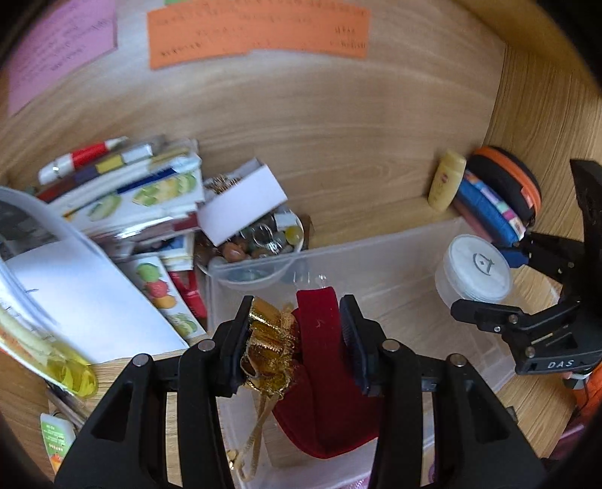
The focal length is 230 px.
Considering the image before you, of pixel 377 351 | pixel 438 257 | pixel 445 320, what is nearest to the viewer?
pixel 377 351

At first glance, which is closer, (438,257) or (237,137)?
(237,137)

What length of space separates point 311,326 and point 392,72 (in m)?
0.266

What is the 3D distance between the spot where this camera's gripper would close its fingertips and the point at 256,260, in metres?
0.053

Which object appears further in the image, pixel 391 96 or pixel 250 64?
pixel 391 96

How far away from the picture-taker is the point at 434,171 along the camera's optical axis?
1.052 ft

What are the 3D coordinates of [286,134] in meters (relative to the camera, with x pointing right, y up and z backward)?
(-0.014, 0.110, -0.214)

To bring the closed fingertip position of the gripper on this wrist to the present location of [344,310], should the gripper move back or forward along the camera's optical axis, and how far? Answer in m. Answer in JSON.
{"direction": "back", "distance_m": 0.031}

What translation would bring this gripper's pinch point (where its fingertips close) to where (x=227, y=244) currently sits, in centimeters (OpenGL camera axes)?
(-5.9, 3.5, -5.1)

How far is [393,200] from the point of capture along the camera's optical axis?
1.099ft

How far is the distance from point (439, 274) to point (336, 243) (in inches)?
5.69

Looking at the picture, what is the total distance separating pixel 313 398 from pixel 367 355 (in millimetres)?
31

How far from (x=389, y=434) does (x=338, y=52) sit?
0.868ft

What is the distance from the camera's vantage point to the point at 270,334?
94 mm

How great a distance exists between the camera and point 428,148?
28.3 centimetres

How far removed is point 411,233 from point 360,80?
0.166m

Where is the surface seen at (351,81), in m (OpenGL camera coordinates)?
(0.053, 0.168, -0.191)

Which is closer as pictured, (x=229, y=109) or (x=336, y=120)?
(x=229, y=109)

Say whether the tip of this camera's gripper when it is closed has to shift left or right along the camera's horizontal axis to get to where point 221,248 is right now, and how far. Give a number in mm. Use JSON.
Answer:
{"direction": "left", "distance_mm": 64}

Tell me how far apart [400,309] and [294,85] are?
23.9 centimetres

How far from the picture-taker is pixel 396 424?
42 mm

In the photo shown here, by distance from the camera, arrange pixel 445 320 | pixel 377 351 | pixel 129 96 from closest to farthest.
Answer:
pixel 377 351 < pixel 129 96 < pixel 445 320

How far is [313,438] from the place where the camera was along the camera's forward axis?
0.228 feet

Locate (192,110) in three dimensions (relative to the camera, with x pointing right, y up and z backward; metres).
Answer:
(-0.095, 0.118, -0.162)

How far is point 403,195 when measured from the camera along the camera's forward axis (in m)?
0.334

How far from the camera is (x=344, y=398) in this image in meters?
0.077

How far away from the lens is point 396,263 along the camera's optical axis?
0.222 meters
